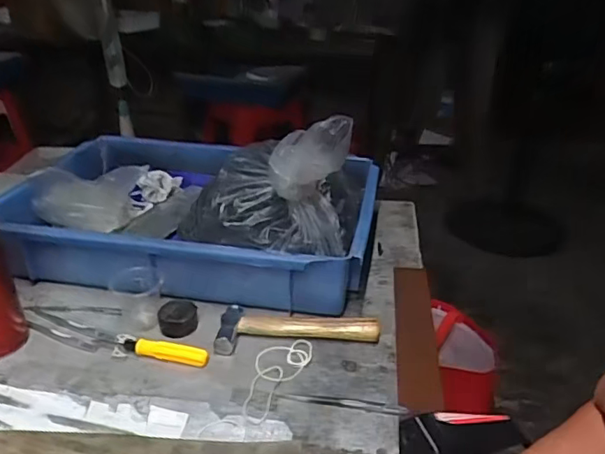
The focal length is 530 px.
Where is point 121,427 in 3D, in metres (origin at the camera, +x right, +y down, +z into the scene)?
(-0.147, 0.163, 0.430)

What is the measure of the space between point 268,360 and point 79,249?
0.238m

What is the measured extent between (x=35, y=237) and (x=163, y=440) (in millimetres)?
276

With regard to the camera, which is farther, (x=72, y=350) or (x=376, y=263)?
(x=376, y=263)

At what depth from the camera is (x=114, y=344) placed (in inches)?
20.35

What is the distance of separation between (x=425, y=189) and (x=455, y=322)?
1381 mm

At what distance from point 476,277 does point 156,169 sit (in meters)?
1.277

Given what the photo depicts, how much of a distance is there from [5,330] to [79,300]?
0.279 ft

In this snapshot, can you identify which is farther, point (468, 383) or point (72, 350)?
point (468, 383)

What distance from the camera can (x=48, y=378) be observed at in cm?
47.8

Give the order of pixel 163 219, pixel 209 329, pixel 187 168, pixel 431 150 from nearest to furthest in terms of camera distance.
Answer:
1. pixel 209 329
2. pixel 163 219
3. pixel 187 168
4. pixel 431 150

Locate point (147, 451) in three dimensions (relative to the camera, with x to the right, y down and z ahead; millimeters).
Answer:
(-120, 173, 408)

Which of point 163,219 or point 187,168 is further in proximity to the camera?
point 187,168

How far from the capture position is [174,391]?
1.541ft

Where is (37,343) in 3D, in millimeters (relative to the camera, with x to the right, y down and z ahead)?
(-260, 114, 520)

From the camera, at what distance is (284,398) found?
0.458 m

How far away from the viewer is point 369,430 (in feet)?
1.412

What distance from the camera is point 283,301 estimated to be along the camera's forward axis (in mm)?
567

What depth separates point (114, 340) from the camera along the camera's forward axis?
1.719 feet

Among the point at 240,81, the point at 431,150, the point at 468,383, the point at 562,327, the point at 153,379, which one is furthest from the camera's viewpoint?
the point at 431,150

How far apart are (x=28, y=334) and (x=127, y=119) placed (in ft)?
7.264

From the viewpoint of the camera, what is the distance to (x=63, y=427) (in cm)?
43.0

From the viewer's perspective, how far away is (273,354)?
0.507 meters
